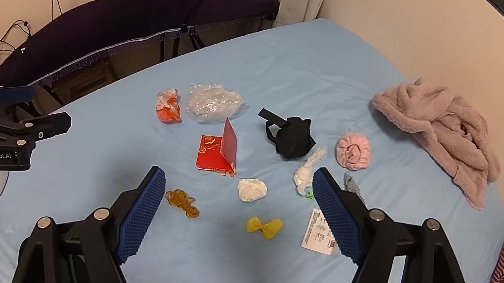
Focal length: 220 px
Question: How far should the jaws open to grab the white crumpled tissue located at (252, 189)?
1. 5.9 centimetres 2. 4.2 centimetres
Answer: 1

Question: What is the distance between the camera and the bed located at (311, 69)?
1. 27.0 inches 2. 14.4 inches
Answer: 1

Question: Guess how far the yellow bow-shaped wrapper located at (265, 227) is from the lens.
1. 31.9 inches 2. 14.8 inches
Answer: 2

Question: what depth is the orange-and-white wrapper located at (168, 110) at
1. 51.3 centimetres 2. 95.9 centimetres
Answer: 1

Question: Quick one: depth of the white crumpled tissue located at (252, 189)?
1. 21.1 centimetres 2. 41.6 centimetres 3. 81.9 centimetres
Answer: 2

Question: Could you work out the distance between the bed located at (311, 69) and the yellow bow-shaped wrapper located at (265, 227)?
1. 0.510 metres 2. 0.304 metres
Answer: 1

